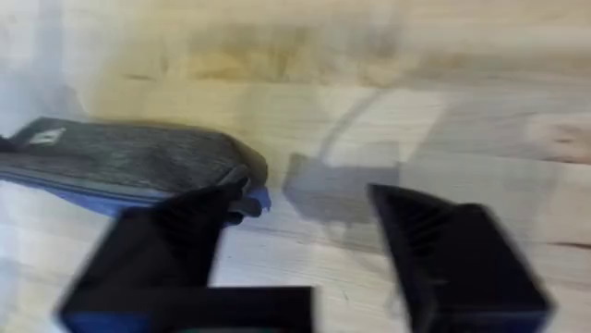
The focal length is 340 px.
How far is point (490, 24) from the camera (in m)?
0.239
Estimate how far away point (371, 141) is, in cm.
27.7
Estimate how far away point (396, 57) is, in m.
0.261
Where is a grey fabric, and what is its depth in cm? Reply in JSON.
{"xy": [171, 161], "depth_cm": 26.8}
